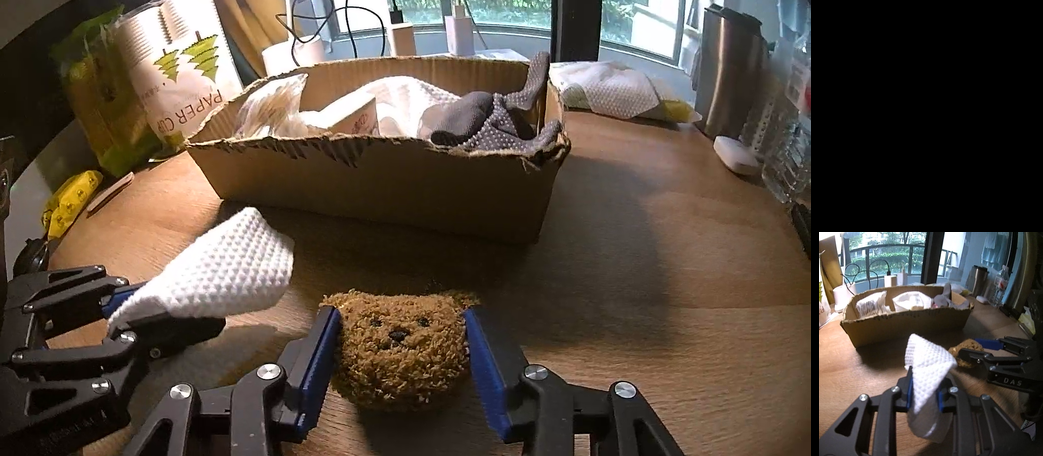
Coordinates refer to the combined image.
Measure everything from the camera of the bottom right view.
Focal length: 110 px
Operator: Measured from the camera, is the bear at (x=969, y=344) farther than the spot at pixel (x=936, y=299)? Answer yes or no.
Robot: No
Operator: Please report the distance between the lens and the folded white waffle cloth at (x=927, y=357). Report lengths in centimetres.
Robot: 10.3 cm
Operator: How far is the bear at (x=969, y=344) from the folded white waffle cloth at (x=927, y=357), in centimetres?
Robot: 10.6 cm
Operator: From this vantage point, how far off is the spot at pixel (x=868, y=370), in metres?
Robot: 0.144 m
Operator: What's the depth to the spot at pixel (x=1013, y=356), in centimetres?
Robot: 22.1 cm
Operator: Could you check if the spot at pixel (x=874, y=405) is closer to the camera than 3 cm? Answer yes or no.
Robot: No
